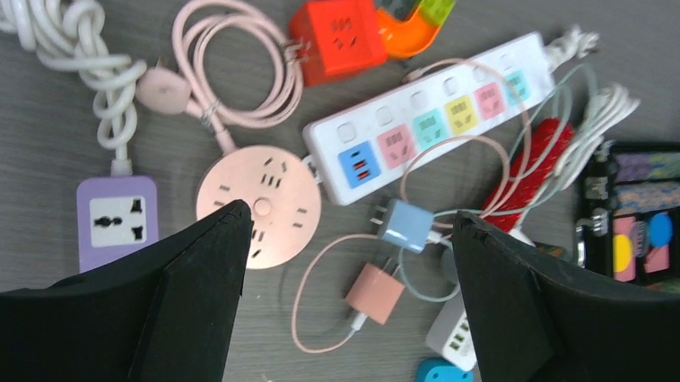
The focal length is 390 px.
From the viewpoint of someone looking back toward the camera, is the round pink socket at x=260, y=204 right of the blue charger at x=406, y=225?
yes
To slide the long white power strip toward the round pink socket at x=260, y=204, which way should I push it, right or left, from the camera's view?
left
Zoomed in at the top of this image and scrolling down, which of the round pink socket at x=260, y=204 or the pink charger at x=375, y=292 comes into view first?
the round pink socket
